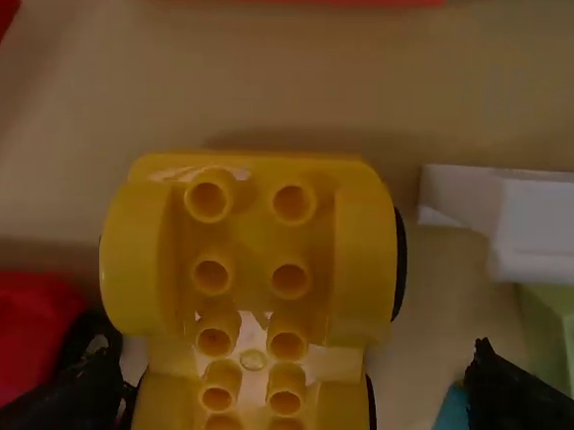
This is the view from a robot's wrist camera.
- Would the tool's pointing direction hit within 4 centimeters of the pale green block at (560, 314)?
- nope
